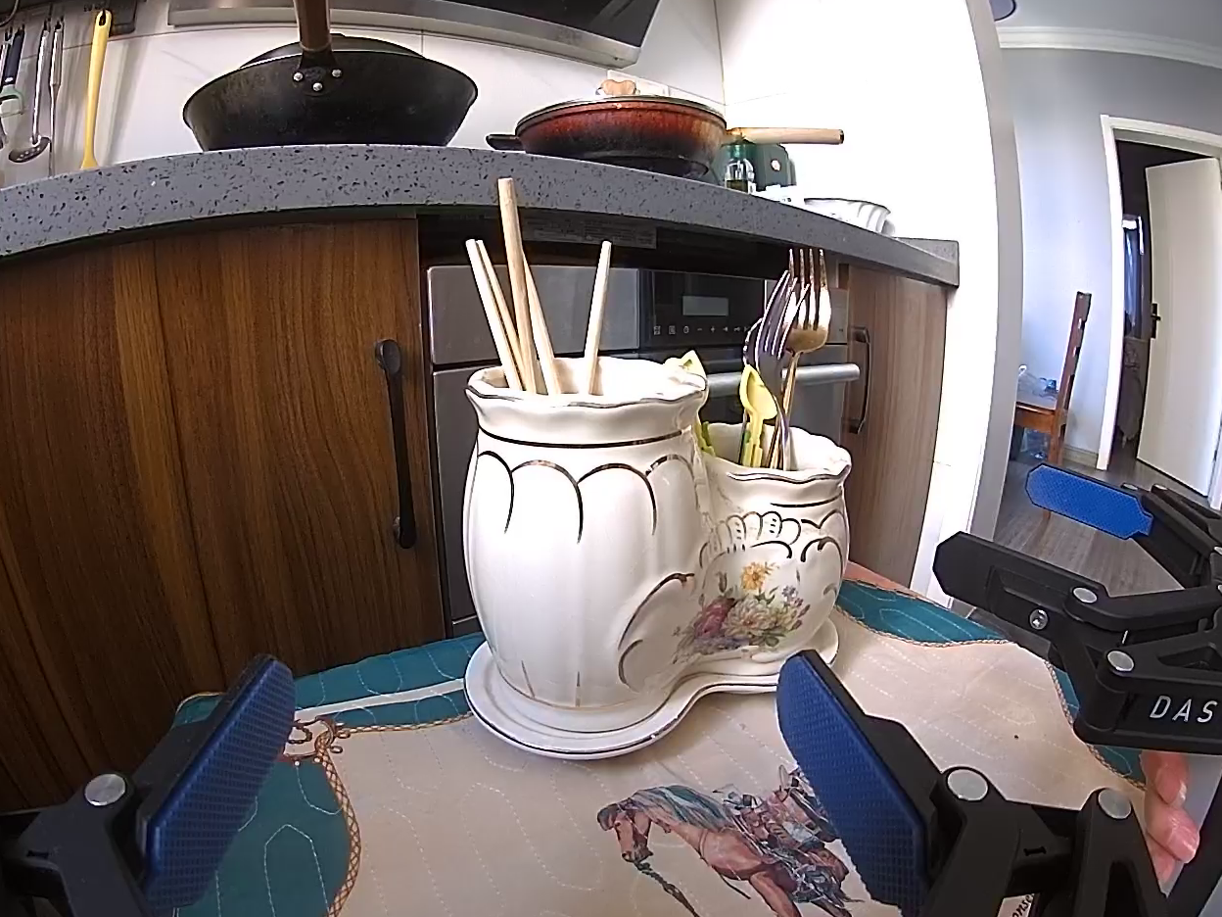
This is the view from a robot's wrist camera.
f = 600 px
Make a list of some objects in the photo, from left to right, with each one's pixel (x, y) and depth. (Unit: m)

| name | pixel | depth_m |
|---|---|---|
| white ceramic utensil holder | [614, 562] | 0.189 |
| stainless steel oven | [656, 314] | 0.533 |
| yellow spoon | [760, 408] | 0.279 |

